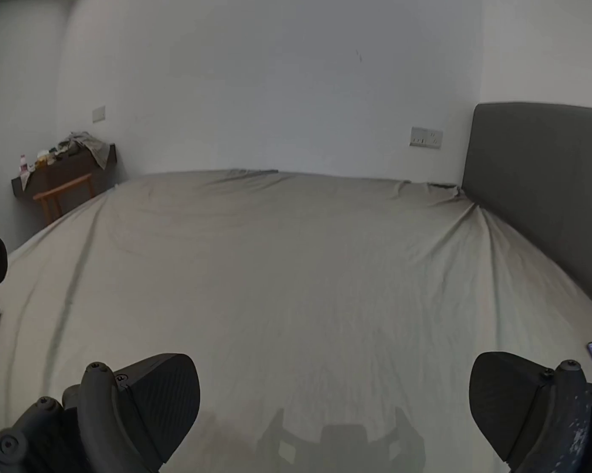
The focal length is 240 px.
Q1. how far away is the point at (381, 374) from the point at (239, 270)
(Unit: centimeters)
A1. That's roughly 33.6 cm.

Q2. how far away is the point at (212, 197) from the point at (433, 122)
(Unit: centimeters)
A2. That's roughly 112.7 cm.

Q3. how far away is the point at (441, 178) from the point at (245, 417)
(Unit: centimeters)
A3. That's roughly 137.2 cm.

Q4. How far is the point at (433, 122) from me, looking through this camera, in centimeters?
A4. That's 102.8 cm.

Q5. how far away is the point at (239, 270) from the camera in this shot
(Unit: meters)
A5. Somewhere near 0.493 m.

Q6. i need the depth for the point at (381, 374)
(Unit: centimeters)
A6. It's about 27.1 cm away.

